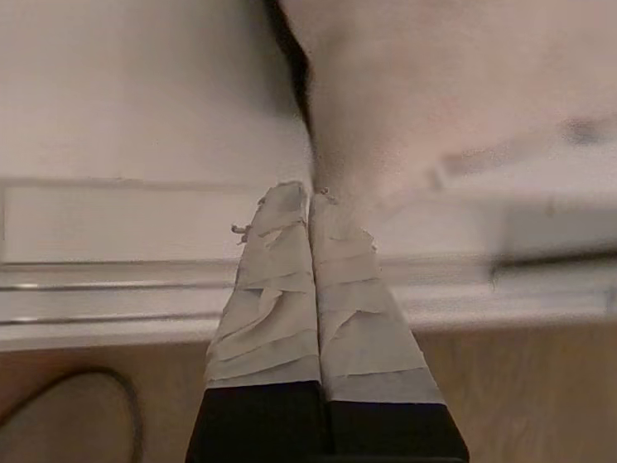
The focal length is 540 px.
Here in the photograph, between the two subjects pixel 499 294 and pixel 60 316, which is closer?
pixel 60 316

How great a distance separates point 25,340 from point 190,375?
8.95 inches

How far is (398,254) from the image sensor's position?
2.788 feet

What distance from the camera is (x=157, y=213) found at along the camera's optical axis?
2.251ft

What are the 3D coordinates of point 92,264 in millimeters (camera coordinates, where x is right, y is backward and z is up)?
(-266, -641, -41)

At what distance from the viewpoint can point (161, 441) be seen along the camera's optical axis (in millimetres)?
701

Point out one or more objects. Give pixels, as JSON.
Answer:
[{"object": "cushion", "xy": [465, 45]}]

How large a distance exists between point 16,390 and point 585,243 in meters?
0.753

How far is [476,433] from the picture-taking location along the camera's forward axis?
96.4cm

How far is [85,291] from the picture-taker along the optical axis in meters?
0.633

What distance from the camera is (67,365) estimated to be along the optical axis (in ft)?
2.187

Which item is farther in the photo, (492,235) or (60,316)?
(492,235)

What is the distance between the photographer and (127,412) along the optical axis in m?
0.690

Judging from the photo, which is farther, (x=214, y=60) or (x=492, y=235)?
(x=492, y=235)

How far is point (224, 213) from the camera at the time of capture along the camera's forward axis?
2.386 feet

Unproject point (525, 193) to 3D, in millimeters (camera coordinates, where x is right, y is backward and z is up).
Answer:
(122, -323, 22)

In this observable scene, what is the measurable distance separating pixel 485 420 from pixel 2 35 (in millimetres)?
970

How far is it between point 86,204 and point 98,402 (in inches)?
10.15
